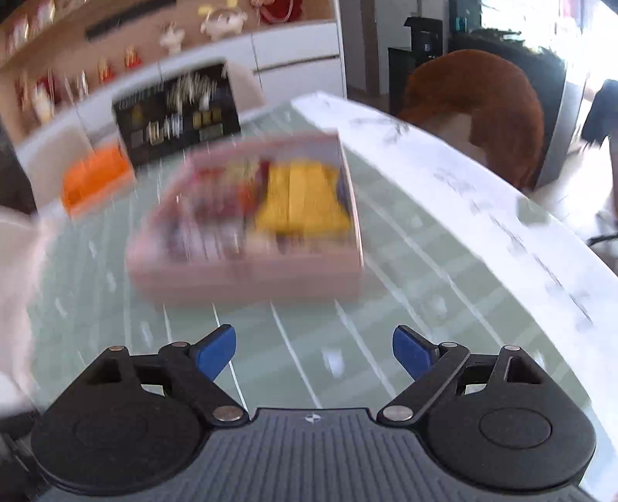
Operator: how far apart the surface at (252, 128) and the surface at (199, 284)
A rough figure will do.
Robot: 40 cm
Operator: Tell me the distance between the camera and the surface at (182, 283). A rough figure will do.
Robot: Roughly 21 cm.
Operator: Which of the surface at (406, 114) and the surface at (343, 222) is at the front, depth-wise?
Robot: the surface at (343, 222)
